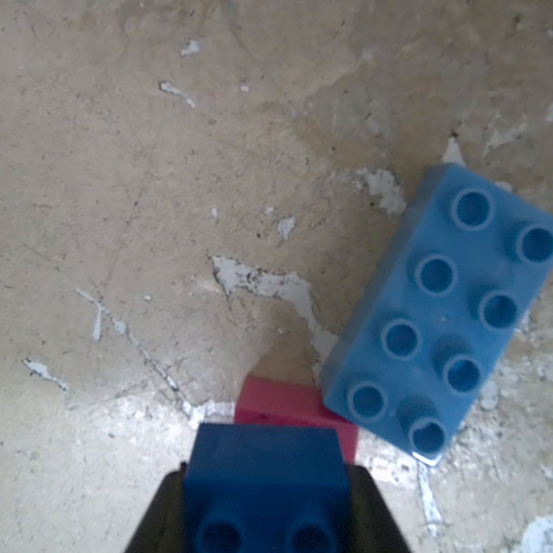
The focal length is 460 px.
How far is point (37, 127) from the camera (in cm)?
13.5
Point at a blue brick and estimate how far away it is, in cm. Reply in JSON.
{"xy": [476, 247], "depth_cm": 10.8}
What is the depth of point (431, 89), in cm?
12.4
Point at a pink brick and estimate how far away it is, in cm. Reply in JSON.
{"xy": [272, 402], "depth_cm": 12.1}
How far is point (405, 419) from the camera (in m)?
0.112
